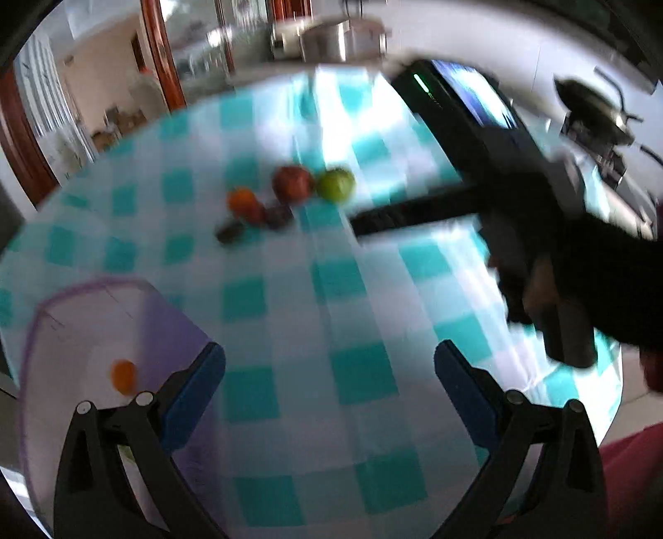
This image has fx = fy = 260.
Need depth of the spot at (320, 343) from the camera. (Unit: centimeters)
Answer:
Somewhere near 24.7 centimeters.
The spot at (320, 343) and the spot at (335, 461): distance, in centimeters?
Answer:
My estimate is 11.7 centimeters.
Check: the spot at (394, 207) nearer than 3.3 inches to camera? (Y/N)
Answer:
N
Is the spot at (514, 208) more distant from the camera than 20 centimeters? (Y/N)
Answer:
N
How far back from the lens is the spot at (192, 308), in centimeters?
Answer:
About 28.0 centimeters from the camera.
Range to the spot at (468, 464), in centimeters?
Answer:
16.0 centimeters.
